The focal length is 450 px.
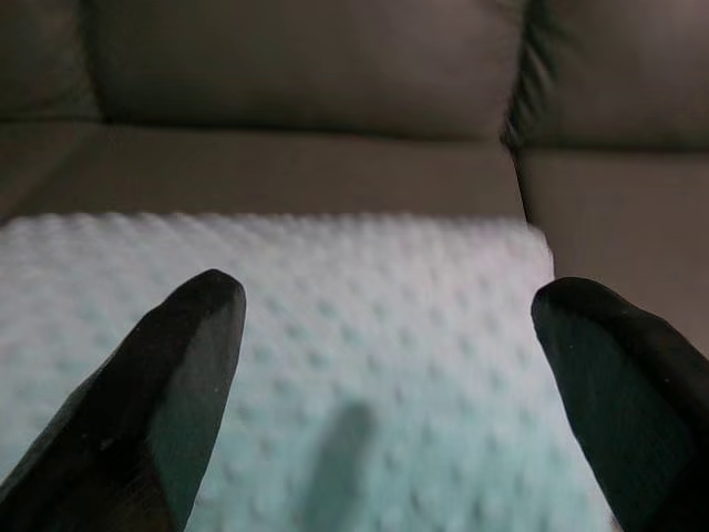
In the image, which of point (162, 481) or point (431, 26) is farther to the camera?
point (431, 26)

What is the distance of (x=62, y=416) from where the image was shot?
60 mm

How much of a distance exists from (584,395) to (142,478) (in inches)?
3.00

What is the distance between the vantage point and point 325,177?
49.8cm

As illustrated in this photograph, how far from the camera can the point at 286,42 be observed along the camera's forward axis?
1.677ft

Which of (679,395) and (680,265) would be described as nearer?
(679,395)

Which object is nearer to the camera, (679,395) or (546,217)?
(679,395)

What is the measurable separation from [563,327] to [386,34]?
19.43 inches

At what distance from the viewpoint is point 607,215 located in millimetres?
456

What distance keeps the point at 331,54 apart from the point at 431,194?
200 millimetres

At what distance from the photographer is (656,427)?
65 millimetres

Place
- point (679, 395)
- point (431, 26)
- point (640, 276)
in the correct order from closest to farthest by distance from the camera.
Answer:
point (679, 395) → point (640, 276) → point (431, 26)

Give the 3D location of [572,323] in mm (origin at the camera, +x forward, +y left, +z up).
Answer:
(87, -42, -12)

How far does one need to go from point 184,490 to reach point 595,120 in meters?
0.58

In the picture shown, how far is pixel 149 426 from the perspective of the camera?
58 mm

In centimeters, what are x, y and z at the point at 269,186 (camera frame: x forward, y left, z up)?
(48.6, 9.4, 8.2)

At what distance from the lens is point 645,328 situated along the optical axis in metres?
0.07

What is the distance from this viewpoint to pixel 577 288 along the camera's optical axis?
0.304 ft

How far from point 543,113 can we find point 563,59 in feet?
0.20

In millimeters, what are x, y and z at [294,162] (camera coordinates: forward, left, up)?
(518, 72, 115)

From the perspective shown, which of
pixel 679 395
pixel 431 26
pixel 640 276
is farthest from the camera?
pixel 431 26

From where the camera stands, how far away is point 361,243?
0.818 feet

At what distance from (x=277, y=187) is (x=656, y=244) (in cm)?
38.4
